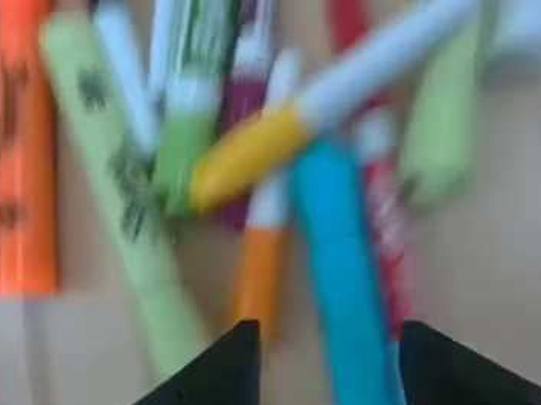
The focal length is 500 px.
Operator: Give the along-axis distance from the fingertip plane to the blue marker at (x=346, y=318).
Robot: 2 cm.
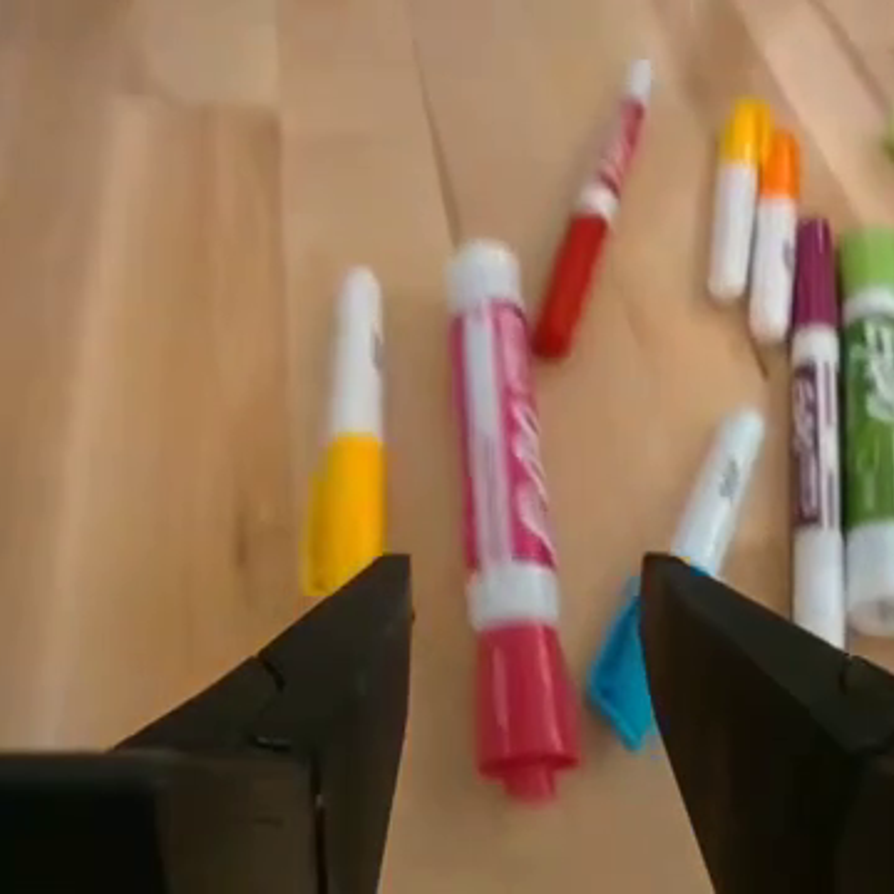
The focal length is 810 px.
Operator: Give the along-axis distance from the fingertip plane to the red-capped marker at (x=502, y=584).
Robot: 3 cm.
